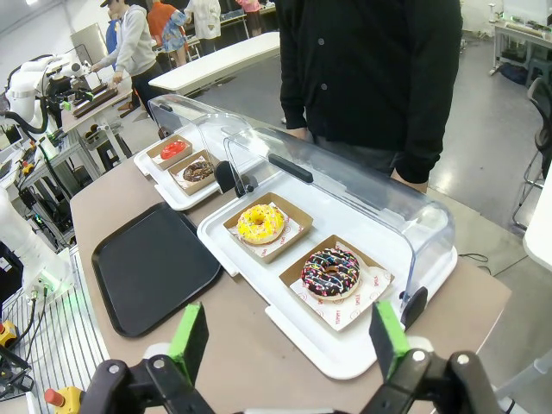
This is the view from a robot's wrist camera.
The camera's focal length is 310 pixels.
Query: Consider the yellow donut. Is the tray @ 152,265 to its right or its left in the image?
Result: left
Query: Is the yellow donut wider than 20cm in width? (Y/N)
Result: N
